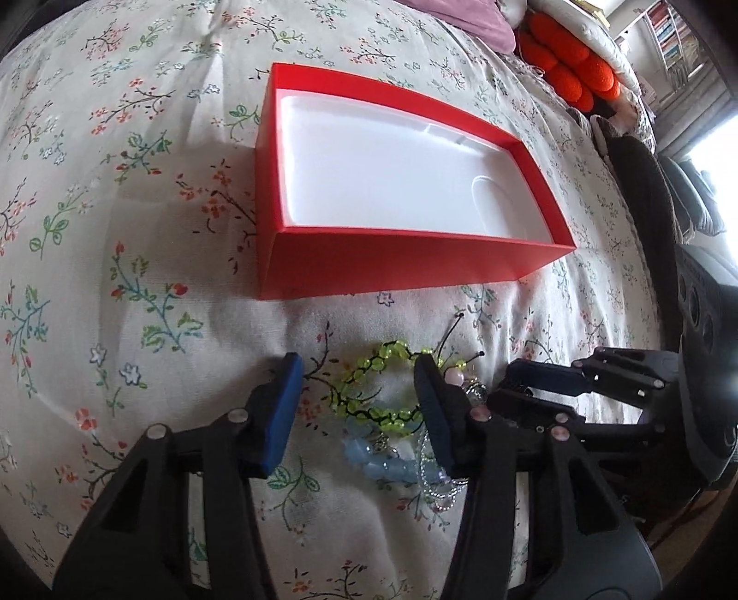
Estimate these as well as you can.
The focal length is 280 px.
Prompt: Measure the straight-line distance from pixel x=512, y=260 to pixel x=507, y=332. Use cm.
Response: 5.5

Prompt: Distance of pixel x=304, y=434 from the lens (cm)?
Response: 10.5

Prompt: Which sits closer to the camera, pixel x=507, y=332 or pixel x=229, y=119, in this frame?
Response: pixel x=229, y=119

